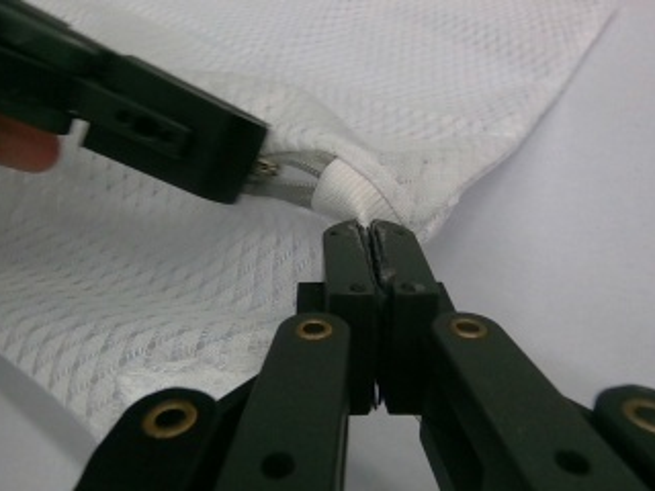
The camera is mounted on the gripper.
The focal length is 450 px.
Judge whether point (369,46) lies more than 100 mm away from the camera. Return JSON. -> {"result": true}
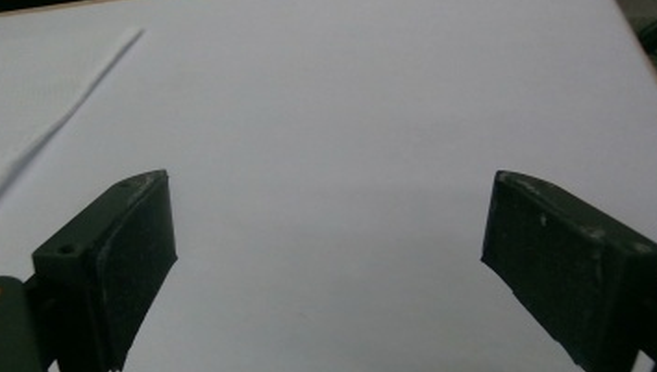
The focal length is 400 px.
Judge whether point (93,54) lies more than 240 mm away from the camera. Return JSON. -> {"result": true}
